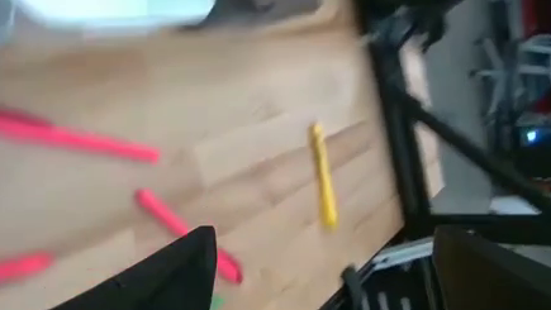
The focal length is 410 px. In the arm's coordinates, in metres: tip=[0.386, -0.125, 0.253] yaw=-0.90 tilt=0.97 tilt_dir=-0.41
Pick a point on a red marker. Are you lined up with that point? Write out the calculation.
Red marker: at (5, 123)
Going straight down, the gripper lands at: (1, 218)
Offset right in the image ≈ -0.001 m
Offset up in the image ≈ 0.062 m
Image right, in the arm's axes = (cos(yaw), sin(yaw)) = (cos(-0.90), sin(-0.90)) = (0.622, -0.783)
Image up, in the arm's axes = (-sin(yaw), cos(yaw)) = (0.783, 0.622)
Move = offset right * image right + offset up * image up = -0.001 * (0.622, -0.783) + 0.062 * (0.783, 0.622) = (0.048, 0.039) m
Goal = tip + move = (0.386, -0.125) + (0.048, 0.039) = (0.434, -0.086) m
Length of the move = sqrt(0.048^2 + 0.039^2) = 0.062 m
Lined up (within 0.02 m)? 0.062 >= 0.02, so no
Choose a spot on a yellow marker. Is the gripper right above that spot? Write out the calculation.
Yellow marker: at (318, 141)
Going straight down, the gripper lands at: (1, 218)
Offset right in the image ≈ 0.331 m
Offset up in the image ≈ 0.084 m
Image right, in the arm's axes = (cos(yaw), sin(yaw)) = (cos(-0.90), sin(-0.90)) = (0.622, -0.783)
Image up, in the arm's axes = (-sin(yaw), cos(yaw)) = (0.783, 0.622)
Move = offset right * image right + offset up * image up = 0.331 * (0.622, -0.783) + 0.084 * (0.783, 0.622) = (0.272, -0.207) m
Goal = tip + move = (0.386, -0.125) + (0.272, -0.207) = (0.658, -0.332) m
Length of the move = sqrt(0.272^2 + (-0.207)^2) = 0.342 m
Lined up (within 0.02 m)? 0.342 >= 0.02, so no
